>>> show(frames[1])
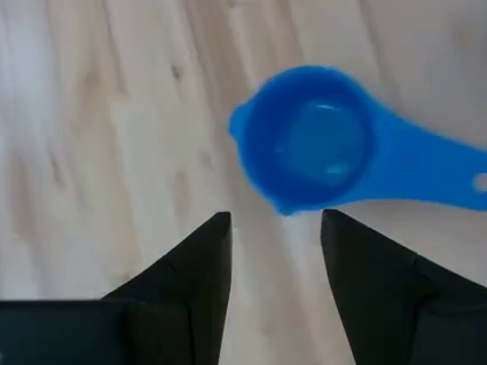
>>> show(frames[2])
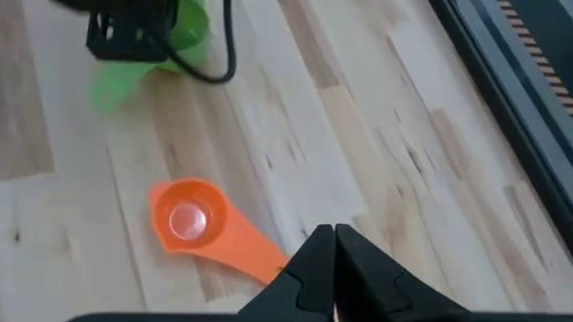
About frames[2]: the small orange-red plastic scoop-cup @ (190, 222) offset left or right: 0.104 meters to the left
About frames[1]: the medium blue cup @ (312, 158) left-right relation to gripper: right
